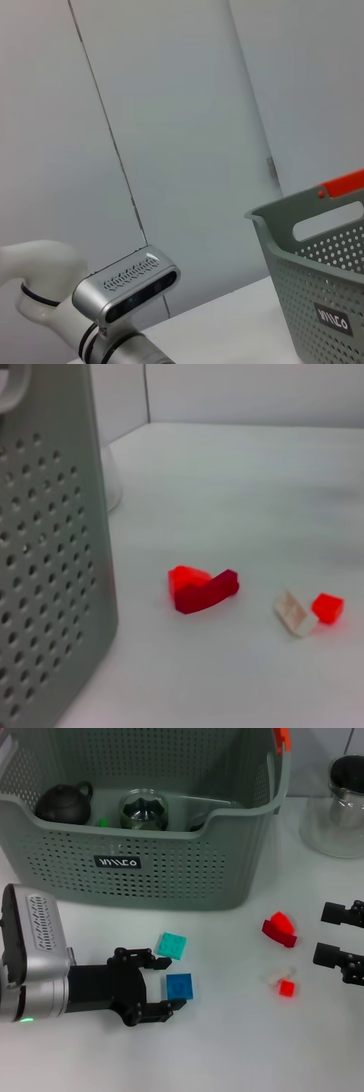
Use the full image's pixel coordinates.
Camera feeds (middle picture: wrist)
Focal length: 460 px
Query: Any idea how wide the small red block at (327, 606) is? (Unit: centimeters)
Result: 1.8 cm
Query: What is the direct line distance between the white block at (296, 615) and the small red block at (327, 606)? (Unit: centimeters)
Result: 2.1 cm
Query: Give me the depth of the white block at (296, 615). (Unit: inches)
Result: 11.5 in
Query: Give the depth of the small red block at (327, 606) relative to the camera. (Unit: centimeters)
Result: 29.4 cm
